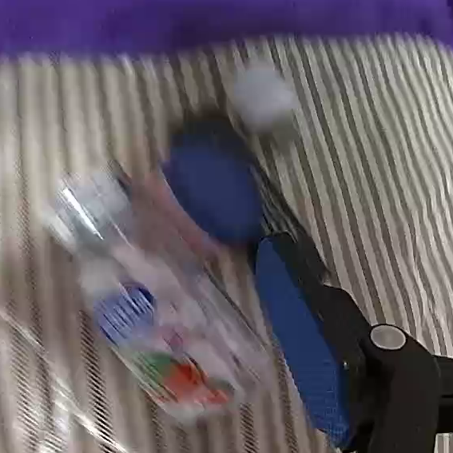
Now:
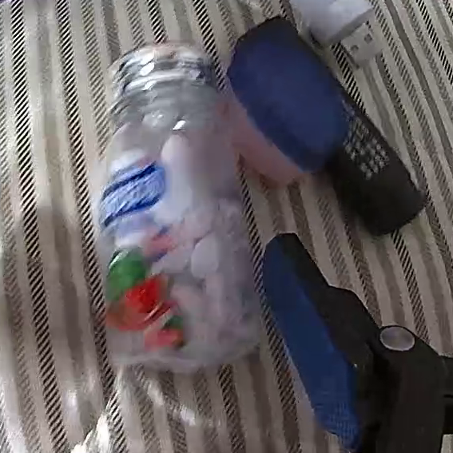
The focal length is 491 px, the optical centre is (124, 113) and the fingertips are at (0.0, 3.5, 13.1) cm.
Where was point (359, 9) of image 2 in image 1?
[287, 105]
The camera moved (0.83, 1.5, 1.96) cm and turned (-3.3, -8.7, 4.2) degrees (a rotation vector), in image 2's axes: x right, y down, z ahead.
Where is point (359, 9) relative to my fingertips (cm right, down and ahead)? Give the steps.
Same point in image 1: (287, 105)
Lens distortion: too large to triangulate
Depth ≈ 14.5 cm
Right of the camera ≈ 7.7 cm
Down from the camera ≈ -3.4 cm
Offset = (right, down, depth) − fingertips = (7.7, -3.4, 14.5) − (0.0, 3.5, 13.1) = (7.7, -6.9, 1.4) cm
Between the fingers? no
